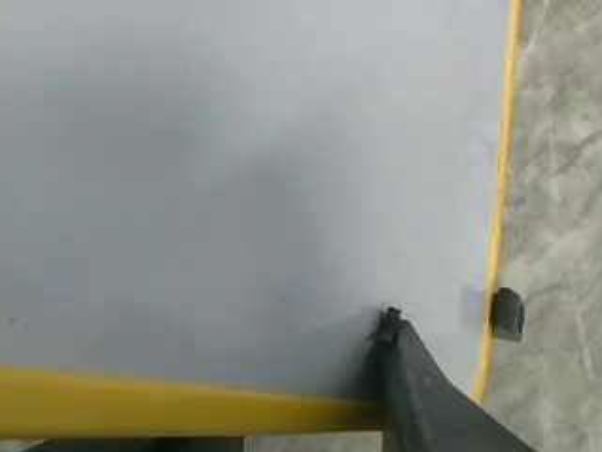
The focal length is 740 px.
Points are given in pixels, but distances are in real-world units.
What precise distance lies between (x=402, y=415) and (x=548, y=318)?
20.2 cm

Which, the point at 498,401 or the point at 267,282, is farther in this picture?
the point at 498,401

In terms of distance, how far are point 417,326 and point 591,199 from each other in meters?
0.158

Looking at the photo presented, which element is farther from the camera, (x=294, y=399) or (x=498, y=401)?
(x=498, y=401)

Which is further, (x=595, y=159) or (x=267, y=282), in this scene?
(x=595, y=159)

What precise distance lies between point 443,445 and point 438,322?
10.2 cm

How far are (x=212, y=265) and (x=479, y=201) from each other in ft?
0.401

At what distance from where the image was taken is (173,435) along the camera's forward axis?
8.7 cm

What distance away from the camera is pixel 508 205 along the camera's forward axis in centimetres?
27.7

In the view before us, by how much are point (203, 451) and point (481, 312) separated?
5.67 inches

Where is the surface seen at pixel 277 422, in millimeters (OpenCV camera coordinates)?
(-4, 31, 116)

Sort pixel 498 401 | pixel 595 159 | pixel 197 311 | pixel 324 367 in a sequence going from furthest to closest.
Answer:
1. pixel 595 159
2. pixel 498 401
3. pixel 324 367
4. pixel 197 311

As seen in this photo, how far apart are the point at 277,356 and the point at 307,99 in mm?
47

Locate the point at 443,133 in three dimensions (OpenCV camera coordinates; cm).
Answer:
(3.7, -2.4, 18.9)

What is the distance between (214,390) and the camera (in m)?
0.103

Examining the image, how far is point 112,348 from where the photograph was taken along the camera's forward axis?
92 mm

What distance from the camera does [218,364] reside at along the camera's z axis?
0.110m

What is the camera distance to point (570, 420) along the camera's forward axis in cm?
28.1

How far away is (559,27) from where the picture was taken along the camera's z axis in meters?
0.297

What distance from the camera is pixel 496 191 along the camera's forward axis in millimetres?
227

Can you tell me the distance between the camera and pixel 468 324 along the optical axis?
207 mm

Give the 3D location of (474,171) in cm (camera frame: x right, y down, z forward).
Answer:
(4.9, -1.6, 20.9)

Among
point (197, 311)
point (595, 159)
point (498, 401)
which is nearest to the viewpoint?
point (197, 311)
